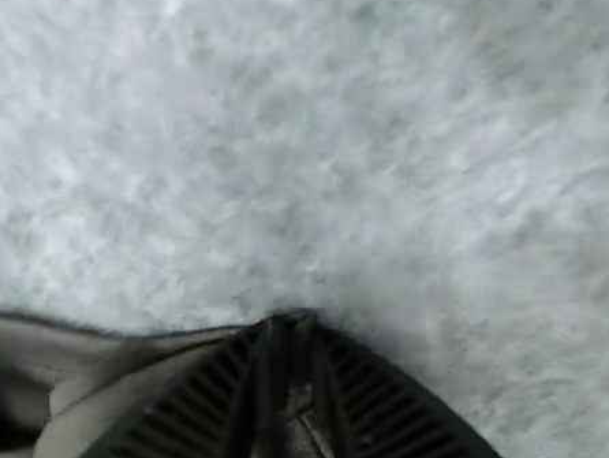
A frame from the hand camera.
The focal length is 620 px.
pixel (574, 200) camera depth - 101mm
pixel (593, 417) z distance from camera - 125mm
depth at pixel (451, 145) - 99mm
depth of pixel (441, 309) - 118mm
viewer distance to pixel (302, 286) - 120mm
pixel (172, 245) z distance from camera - 120mm
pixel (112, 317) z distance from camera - 131mm
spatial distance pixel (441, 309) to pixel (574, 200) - 32mm
